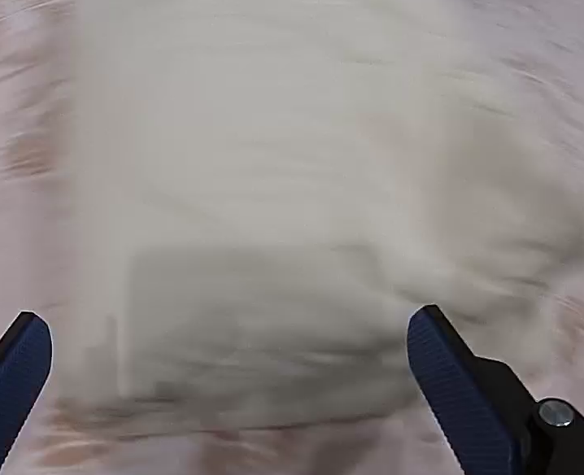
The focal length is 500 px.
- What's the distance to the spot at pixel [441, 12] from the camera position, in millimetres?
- 246 mm
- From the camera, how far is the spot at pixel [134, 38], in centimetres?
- 23.5 cm
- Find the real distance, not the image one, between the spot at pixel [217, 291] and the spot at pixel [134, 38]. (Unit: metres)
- 0.141 m
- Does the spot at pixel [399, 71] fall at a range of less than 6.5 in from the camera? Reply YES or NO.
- NO
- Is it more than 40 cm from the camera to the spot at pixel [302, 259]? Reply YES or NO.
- NO
